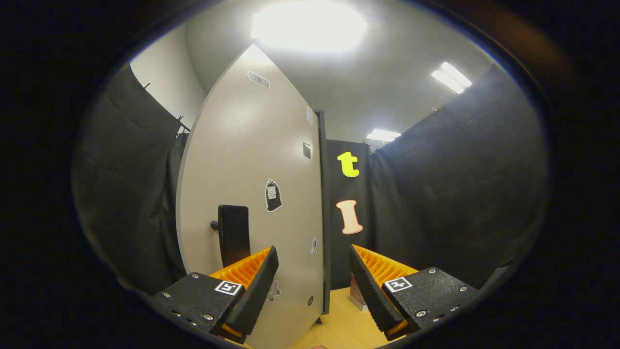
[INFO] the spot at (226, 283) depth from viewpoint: 6.2cm
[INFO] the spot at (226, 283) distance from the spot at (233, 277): 1.5cm
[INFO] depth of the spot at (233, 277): 7.6cm
